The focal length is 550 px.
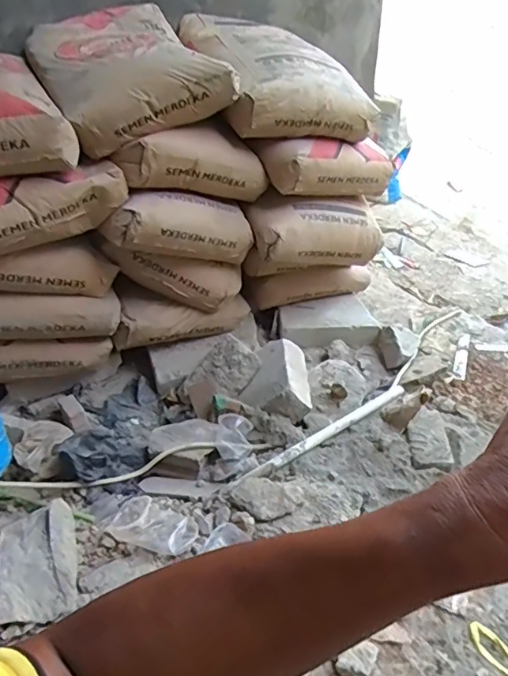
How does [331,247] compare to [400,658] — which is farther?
[331,247]

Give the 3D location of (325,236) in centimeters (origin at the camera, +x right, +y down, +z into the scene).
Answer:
(17.5, -25.0, 134.3)

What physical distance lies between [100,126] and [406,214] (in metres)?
1.747

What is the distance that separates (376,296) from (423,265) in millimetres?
444

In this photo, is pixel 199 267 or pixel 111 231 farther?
pixel 199 267

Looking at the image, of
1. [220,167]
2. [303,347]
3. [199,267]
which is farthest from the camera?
[303,347]

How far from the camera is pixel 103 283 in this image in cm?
126.3

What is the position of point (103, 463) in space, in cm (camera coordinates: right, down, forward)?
(-28.9, 24.1, 106.8)

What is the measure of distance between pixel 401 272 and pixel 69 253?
49.67 inches

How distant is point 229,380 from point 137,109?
600 millimetres

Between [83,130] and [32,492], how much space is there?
684mm

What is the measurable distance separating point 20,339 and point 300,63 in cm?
88.7

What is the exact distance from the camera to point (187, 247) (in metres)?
1.220

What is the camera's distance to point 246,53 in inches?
50.64

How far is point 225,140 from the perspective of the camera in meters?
1.198

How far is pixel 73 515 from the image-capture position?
0.974m

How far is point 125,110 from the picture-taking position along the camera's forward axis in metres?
1.062

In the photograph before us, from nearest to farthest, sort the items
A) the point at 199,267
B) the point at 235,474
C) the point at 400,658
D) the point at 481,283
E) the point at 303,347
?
the point at 400,658, the point at 235,474, the point at 199,267, the point at 303,347, the point at 481,283

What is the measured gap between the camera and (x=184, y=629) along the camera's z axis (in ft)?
0.895

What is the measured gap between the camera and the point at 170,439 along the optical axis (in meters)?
1.158

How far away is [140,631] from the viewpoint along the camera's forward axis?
0.280 m

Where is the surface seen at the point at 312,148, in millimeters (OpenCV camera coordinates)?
(134, -433, 1244)
